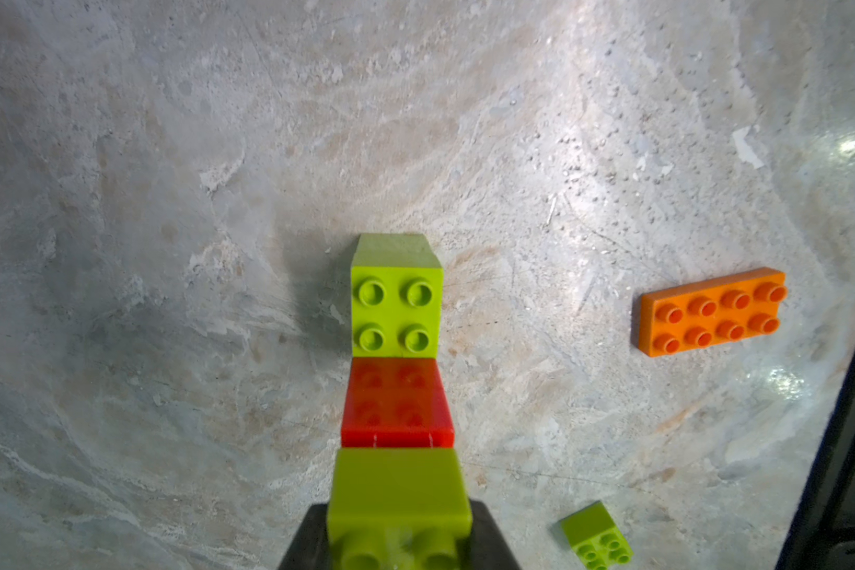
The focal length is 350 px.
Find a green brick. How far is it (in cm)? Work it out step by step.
Location: (396, 488)
Opposite edges: (328, 532), (469, 532)
Size in the image = 469 - 328 = 141 px
Physical size ≈ 3.1 cm
Depth = focal length · physical size / size in the image = 350 · 3.1 / 141 = 7.7 cm
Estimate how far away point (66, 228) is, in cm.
16.6
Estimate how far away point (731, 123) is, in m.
0.155
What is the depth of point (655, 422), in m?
0.219
